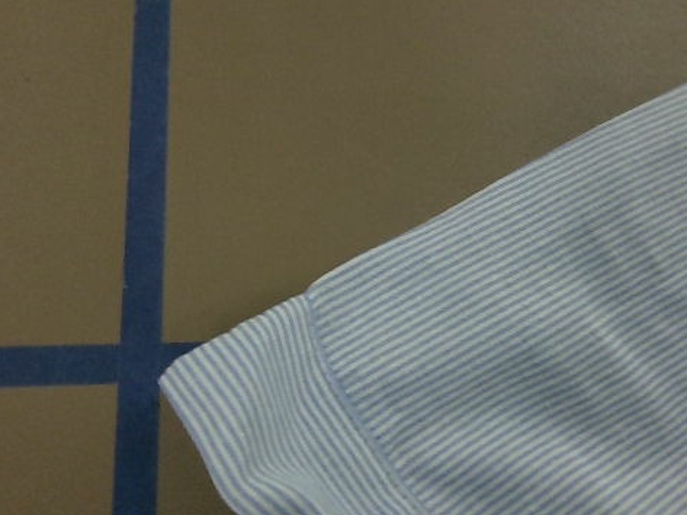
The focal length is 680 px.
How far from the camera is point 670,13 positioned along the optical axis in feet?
0.742

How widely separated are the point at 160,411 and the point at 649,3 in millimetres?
203

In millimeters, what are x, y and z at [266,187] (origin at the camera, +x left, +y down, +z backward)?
(21, -19, -187)

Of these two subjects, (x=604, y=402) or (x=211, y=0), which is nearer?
(x=604, y=402)

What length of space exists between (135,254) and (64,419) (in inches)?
1.70

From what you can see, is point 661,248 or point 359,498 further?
point 661,248

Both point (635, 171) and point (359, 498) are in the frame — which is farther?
point (635, 171)

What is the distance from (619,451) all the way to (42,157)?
169 millimetres

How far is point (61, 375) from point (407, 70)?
127 mm

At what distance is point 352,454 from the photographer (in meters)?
0.162

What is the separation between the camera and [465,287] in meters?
0.180

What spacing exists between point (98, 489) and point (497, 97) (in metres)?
0.154

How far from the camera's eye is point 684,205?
0.659 ft

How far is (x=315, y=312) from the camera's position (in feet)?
0.569

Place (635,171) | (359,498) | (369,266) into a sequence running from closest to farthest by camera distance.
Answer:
(359,498)
(369,266)
(635,171)

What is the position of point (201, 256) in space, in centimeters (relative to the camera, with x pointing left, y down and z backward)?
(3.7, 0.0, -17.9)

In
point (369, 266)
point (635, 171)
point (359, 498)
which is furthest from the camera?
point (635, 171)

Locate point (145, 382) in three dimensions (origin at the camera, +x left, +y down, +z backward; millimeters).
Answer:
(48, 31, -168)

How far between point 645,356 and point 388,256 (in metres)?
0.076

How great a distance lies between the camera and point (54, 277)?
0.173 m

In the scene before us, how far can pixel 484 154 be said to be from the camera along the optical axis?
20.0 centimetres

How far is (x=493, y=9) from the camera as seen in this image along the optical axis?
216 mm

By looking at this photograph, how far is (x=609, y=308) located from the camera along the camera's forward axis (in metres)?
0.183
